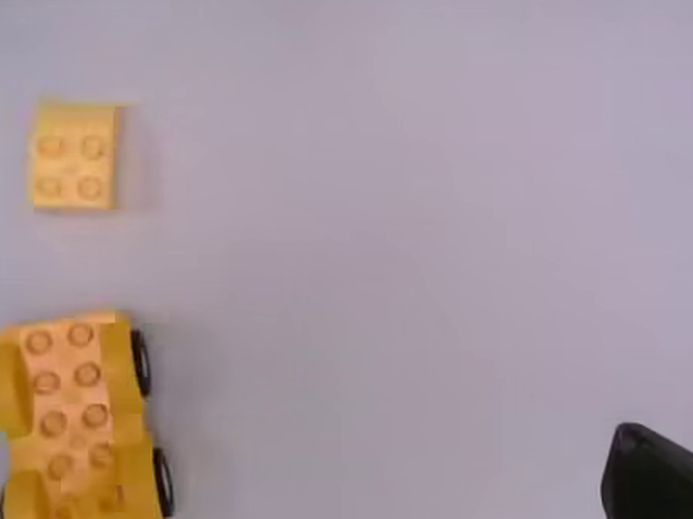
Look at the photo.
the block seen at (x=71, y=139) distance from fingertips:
19.9 centimeters
